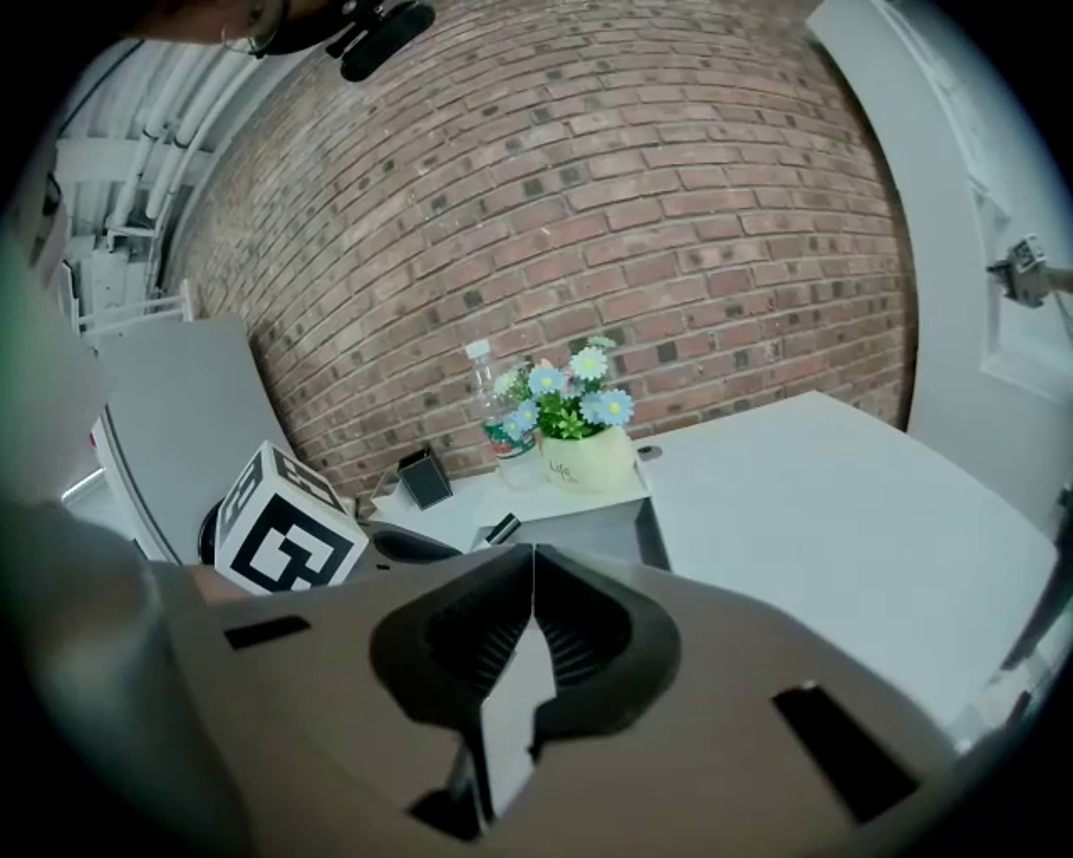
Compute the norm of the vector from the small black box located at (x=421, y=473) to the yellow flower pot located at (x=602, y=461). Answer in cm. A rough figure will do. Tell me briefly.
roughly 43 cm
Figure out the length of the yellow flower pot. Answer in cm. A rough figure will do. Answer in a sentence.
I'd put the yellow flower pot at 11 cm.
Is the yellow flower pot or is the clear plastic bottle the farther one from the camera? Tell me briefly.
The clear plastic bottle.
